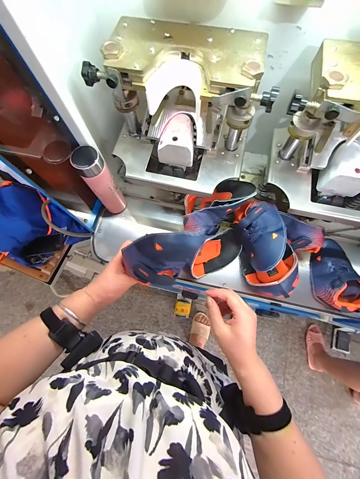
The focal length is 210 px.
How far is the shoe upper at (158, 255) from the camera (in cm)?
35.9
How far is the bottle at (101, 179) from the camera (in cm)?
57.0
